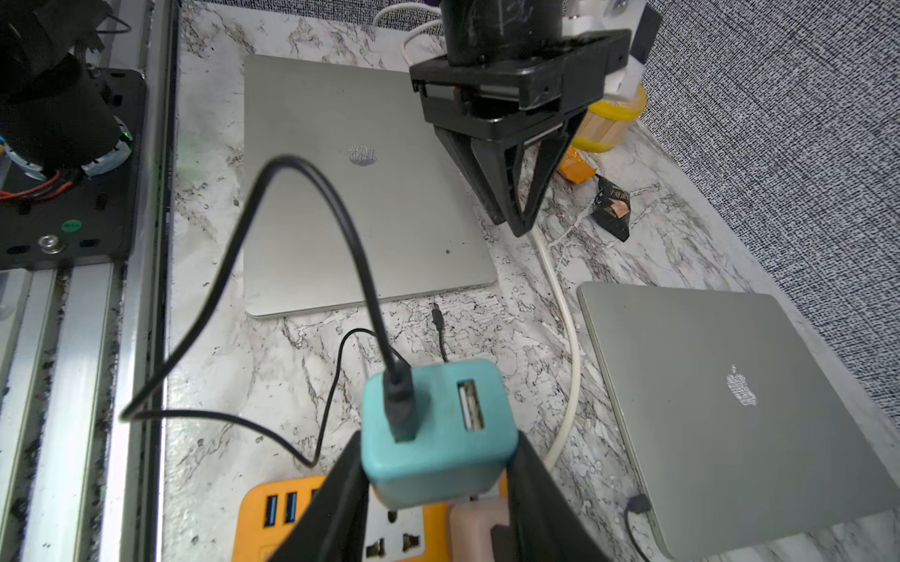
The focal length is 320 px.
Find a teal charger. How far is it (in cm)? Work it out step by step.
Location: (451, 463)
Edge pixels: (361, 446), (513, 418)
Span in pixels = sqrt((513 - 361)^2 + (446 - 418)^2) = 155 px
Physical span ≈ 3.8 cm
Depth = focal length * physical span / span in pixels = 320 * 3.8 / 155 = 7.8 cm
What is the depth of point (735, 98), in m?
0.487
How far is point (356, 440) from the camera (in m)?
0.087
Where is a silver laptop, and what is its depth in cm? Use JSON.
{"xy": [757, 465], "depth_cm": 28.5}
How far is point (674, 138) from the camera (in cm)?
56.6
